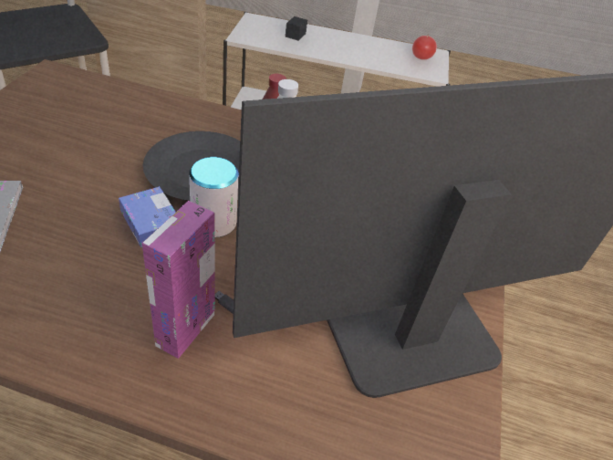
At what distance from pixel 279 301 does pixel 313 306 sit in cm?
4.9

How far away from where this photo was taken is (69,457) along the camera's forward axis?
1.39 metres

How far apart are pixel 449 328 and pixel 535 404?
1.10 m

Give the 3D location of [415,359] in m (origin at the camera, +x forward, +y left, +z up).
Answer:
(0.737, -0.146, -0.174)

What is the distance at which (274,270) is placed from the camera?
22.89 inches

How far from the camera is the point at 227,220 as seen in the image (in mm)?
848

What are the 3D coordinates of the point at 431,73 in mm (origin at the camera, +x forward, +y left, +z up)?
(1816, -415, 519)

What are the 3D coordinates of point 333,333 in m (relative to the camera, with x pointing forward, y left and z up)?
(0.755, -0.037, -0.144)

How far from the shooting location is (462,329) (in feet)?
2.56

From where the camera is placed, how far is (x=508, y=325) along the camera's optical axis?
1.89 meters

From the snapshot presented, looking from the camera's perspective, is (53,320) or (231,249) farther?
(231,249)

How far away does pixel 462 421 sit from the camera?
691 mm

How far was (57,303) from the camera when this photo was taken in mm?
741

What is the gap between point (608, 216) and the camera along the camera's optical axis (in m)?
0.72

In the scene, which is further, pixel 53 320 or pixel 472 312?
pixel 472 312

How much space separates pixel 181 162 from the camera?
3.245ft

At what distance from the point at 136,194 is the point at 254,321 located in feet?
1.19

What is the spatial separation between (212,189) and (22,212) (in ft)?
1.07

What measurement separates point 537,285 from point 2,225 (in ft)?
5.97

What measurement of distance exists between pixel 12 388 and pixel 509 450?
1.37 meters
